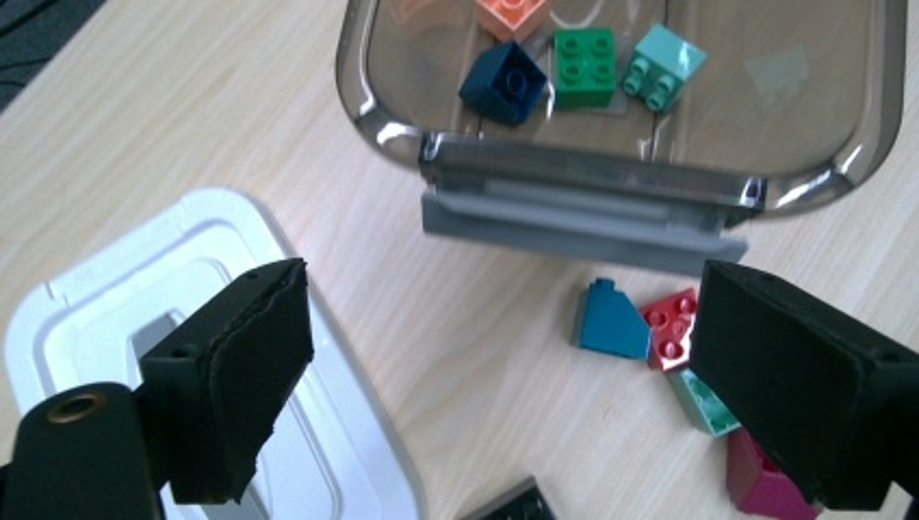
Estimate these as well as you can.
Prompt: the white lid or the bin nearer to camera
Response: the bin

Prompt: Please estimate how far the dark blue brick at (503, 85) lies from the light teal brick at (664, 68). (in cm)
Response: 8.2cm

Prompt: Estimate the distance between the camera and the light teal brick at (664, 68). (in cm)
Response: 23.8cm

